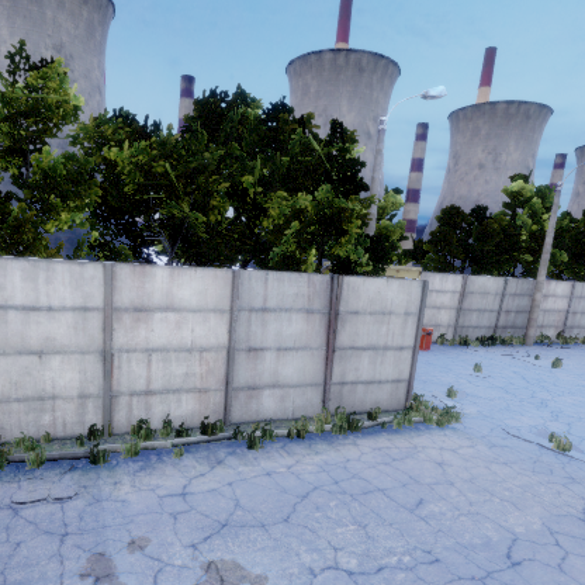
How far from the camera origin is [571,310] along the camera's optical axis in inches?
1173

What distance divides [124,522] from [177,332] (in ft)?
14.0

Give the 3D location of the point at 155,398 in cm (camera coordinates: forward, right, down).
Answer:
(961, -308, 240)

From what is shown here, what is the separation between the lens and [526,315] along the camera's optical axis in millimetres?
27871

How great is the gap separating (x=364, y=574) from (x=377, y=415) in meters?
6.14

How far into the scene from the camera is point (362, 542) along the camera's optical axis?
6.55m

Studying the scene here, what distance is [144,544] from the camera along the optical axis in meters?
5.86

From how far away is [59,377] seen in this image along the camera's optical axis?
8.64 meters

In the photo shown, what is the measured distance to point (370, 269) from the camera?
1413 cm

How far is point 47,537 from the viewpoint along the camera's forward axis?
575 cm

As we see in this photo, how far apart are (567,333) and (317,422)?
25.5m

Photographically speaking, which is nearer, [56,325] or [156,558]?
[156,558]

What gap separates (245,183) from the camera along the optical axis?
44.9 feet

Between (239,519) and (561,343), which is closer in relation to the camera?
(239,519)

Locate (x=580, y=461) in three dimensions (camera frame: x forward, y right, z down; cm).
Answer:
(1059, 659, 397)

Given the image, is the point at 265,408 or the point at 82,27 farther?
the point at 82,27

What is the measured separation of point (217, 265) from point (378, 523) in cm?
905

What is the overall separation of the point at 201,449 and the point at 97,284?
401cm

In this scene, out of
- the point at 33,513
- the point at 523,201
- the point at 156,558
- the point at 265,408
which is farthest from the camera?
the point at 523,201

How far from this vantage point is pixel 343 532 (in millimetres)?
6749

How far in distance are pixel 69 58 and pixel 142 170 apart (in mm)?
76555

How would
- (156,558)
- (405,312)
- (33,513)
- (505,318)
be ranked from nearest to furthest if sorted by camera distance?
(156,558), (33,513), (405,312), (505,318)

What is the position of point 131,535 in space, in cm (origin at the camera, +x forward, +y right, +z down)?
(604, -236, 356)
